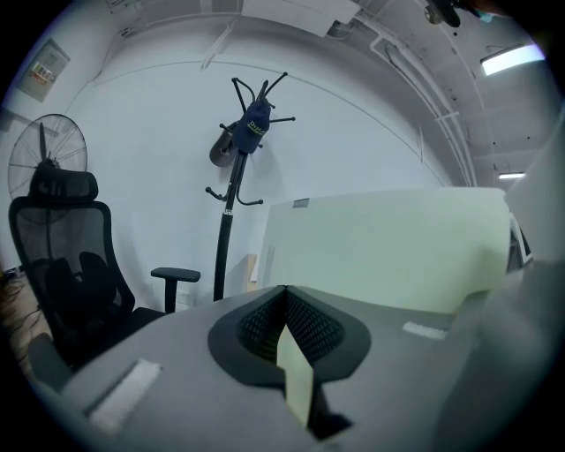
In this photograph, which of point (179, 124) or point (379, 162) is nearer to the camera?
point (179, 124)

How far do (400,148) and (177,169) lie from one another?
1962 millimetres

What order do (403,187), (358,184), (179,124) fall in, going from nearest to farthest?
(179,124) < (358,184) < (403,187)

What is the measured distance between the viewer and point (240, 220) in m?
0.719

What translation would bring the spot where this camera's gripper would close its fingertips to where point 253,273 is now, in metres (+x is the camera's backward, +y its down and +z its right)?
(-0.375, 0.138, -0.124)

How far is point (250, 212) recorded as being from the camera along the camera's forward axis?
2.397ft

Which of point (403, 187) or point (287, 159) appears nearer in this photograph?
point (287, 159)

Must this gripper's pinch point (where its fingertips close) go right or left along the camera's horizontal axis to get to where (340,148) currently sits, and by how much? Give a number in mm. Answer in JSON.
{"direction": "right", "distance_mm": 397}

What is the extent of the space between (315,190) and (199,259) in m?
0.816

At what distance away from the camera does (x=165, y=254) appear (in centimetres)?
61.6

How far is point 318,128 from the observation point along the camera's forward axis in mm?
795

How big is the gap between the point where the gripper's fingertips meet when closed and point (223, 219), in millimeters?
500

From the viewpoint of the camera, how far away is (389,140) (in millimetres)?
992

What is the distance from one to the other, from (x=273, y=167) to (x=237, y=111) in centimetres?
43.3

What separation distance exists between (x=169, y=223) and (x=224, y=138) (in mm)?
564

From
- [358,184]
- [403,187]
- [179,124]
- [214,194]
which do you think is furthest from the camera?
[403,187]

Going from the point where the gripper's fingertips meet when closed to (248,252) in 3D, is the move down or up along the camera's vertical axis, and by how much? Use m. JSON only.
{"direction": "down", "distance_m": 0.113}

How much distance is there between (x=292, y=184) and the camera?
78.2 centimetres

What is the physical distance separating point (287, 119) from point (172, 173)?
68.3 centimetres

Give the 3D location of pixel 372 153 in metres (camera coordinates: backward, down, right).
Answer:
(-0.932, -0.596, 0.753)

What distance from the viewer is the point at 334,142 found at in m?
0.832

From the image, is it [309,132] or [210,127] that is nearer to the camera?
[210,127]

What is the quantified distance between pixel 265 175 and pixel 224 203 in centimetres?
27.8

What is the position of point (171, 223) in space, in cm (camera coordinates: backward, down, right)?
(-61.9, 0.3, -63.1)

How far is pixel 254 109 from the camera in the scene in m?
0.436

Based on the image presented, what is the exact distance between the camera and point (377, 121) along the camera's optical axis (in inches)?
37.01

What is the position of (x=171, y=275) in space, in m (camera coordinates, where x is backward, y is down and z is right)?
(-0.445, 0.224, -0.477)
